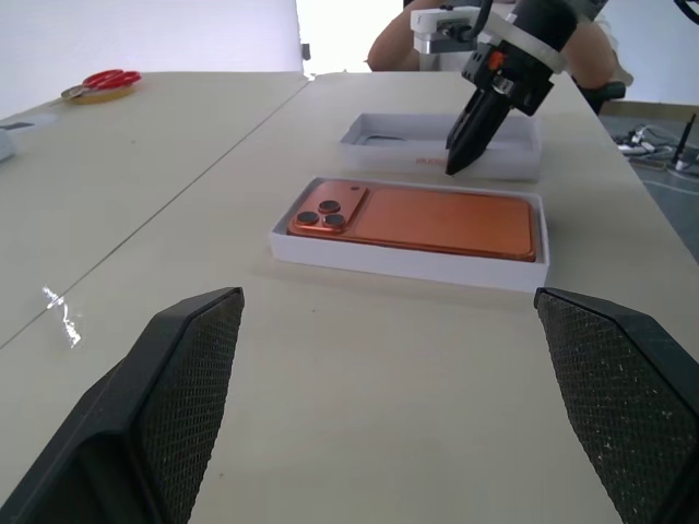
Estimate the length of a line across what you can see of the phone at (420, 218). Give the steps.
True size: about 15.7 cm
Edge pixels: (299, 206), (533, 230)
Size in pixels = sqrt((533 - 299)^2 + (230 - 206)^2) = 235 px
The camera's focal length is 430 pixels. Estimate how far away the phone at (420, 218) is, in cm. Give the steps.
Distance from the camera = focal length * true size / size in pixels = 430 * 15.7 / 235 = 28.7 cm
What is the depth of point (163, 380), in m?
0.06
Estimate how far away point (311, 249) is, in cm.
27.9
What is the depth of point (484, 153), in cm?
37.0
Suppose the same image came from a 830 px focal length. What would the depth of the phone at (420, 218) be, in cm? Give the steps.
Distance from the camera = focal length * true size / size in pixels = 830 * 15.7 / 235 = 55.5 cm
